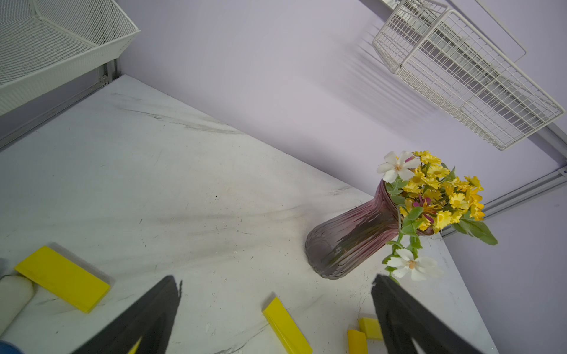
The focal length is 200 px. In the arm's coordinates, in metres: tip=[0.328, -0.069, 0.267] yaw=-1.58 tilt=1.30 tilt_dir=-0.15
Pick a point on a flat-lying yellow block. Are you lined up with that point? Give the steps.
Flat-lying yellow block: at (369, 325)
Going straight down, the gripper lands at: (187, 352)
Error right in the picture ≈ 0.327 m
Error up in the picture ≈ 0.051 m
Picture right, in the arm's axes = (cos(yaw), sin(yaw)) = (cos(-1.58), sin(-1.58)) = (-0.009, -1.000)
Picture up, in the arm's axes = (-sin(yaw), cos(yaw)) = (1.000, -0.009)
Move = error right * picture right + error up * picture up = 0.327 * (-0.009, -1.000) + 0.051 * (1.000, -0.009) = (0.048, -0.327) m
Target = tip + move = (0.328, -0.069) + (0.048, -0.327) = (0.376, -0.396) m
Distance to move = sqrt(0.048^2 + (-0.327)^2) = 0.331 m
Lined up (within 0.02 m)? 0.331 >= 0.02, so no
